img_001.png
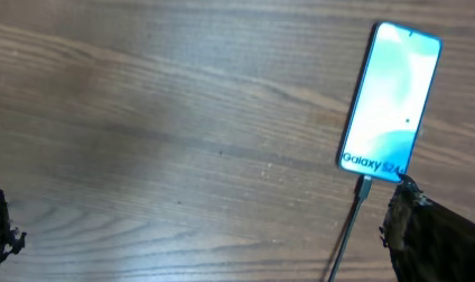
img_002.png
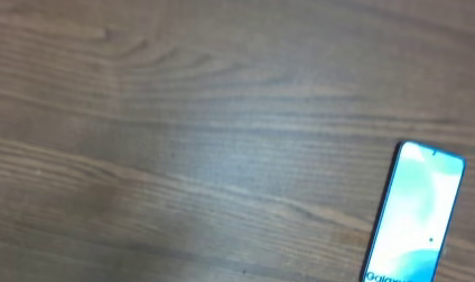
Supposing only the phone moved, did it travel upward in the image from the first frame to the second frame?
no

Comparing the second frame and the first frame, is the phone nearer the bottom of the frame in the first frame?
no

